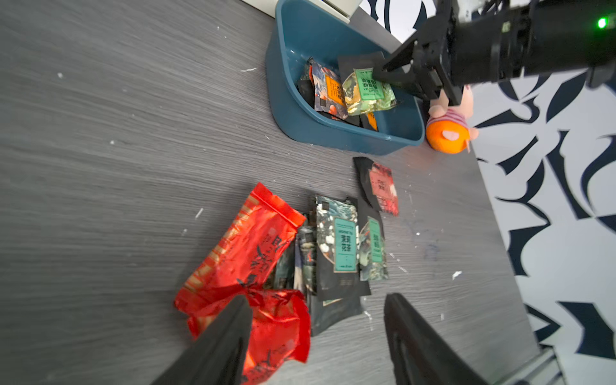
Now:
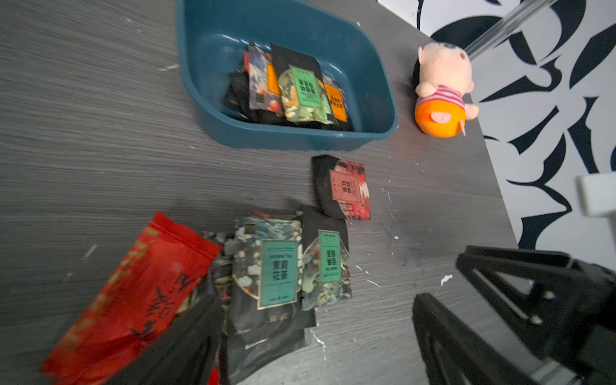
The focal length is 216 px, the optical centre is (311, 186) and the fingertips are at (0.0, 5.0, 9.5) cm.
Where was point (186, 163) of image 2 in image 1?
[264, 150]
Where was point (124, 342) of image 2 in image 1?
[233, 289]
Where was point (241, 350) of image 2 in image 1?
[321, 306]
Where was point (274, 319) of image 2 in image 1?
[343, 283]
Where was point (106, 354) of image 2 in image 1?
[219, 297]
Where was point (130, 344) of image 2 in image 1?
[237, 292]
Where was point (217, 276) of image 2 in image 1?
[303, 242]
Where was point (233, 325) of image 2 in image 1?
[318, 282]
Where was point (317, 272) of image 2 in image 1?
[369, 251]
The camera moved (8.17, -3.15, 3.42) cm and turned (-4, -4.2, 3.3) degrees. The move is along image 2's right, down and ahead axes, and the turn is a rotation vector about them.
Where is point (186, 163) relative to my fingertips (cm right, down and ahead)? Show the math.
In image 1: (264, 150)
Lens distortion: small
Without the rotation = (264, 150) rotated by (4, 4.2, -3.3) degrees = (277, 137)
Shift in x = 277 - 186 = 91 px
Pixels from centre = 277 - 311 = -34 px
Depth = (focal length * move right - pixels from centre * move ahead) / shift = (216 * 8.17 - (-34) * 3.42) / 91 = (1764.72 - (-116.28)) / 91 = 1881 / 91 = 20.7 cm
Right of the camera = (x - centre x) * depth / focal length = (186 - 311) * 20.7 / 216 = -12.0 cm
Down from the camera = (y - centre y) * depth / focal length = (163 - 186) * 20.7 / 216 = -2.2 cm
From the fingertips = (right, down, depth) - fingertips = (-12.0, -2.2, 20.7) - (0.0, 5.0, 9.5) = (-12.0, -7.2, 11.2) cm
Between the fingers? no
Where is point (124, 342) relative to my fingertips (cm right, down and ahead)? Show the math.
In image 1: (233, 289)
Lens distortion: small
Without the rotation = (233, 289) rotated by (4, 4.2, -3.3) degrees = (258, 273)
Shift in x = 258 - 124 = 134 px
Pixels from centre = 258 - 311 = -53 px
Depth = (focal length * move right - pixels from centre * move ahead) / shift = (216 * 8.17 - (-53) * 3.42) / 134 = (1764.72 - (-181.26)) / 134 = 1945.98 / 134 = 14.5 cm
Right of the camera ≈ -12.6 cm
Down from the camera ≈ 9.8 cm
From the fingertips = (right, down, depth) - fingertips = (-12.6, 9.8, 14.5) - (0.0, 5.0, 9.5) = (-12.6, 4.8, 5.0) cm
Between the fingers? no
